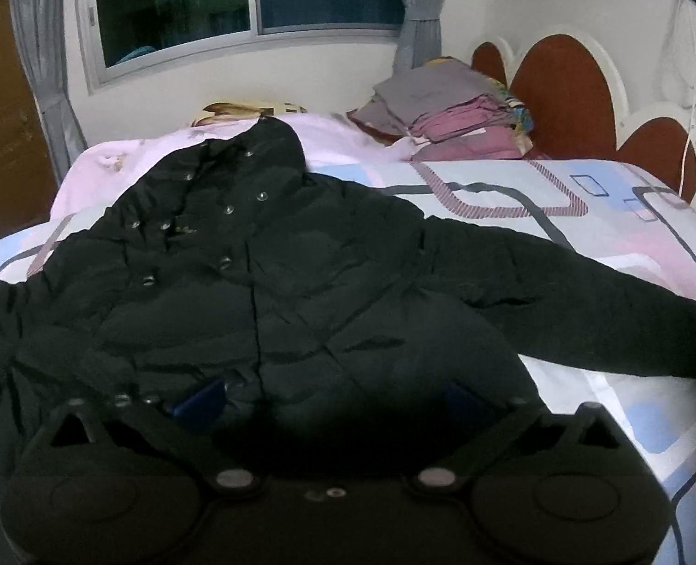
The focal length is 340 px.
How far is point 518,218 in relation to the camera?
0.381m

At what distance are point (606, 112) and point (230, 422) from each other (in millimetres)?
1336

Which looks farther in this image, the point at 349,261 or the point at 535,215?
the point at 535,215

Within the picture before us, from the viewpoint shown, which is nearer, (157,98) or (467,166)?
(467,166)

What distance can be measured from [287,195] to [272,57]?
1487 mm

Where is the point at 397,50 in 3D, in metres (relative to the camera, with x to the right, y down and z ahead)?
(0.257, -1.198, 1.458)

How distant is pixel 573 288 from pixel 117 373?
0.367 meters

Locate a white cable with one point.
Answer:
[689, 138]

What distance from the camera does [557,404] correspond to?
19.9cm

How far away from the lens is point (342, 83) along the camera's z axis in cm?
153.3

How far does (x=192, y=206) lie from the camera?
0.348m

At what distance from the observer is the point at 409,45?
1.397 meters

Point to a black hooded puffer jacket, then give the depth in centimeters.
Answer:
[298,272], 26.3 centimeters

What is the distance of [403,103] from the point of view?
1263 millimetres

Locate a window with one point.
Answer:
(252, 22)

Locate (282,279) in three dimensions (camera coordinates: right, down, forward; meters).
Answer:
(-0.050, -0.002, 0.259)

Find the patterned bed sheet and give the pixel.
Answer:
(575, 207)

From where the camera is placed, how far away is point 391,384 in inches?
7.57

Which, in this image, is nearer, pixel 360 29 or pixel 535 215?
pixel 535 215

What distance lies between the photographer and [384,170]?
475 millimetres

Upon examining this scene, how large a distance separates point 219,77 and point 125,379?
1.656 metres

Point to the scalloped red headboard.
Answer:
(562, 92)
